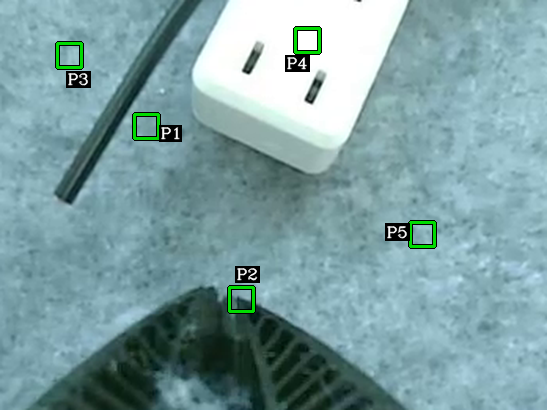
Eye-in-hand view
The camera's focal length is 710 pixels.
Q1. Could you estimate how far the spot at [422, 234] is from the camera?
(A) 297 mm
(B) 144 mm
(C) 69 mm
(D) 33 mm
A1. (B)

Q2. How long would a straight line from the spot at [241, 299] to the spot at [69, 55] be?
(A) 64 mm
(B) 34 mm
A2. (A)

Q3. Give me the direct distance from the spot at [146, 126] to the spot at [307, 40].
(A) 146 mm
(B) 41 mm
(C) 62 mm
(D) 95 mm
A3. (B)

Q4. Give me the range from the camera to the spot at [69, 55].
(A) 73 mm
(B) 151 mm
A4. (B)

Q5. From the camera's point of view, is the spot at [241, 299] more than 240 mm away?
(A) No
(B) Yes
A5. (A)

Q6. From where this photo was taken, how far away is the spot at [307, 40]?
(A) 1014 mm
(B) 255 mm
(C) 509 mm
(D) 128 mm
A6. (D)

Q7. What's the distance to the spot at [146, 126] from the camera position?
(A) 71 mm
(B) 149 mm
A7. (B)

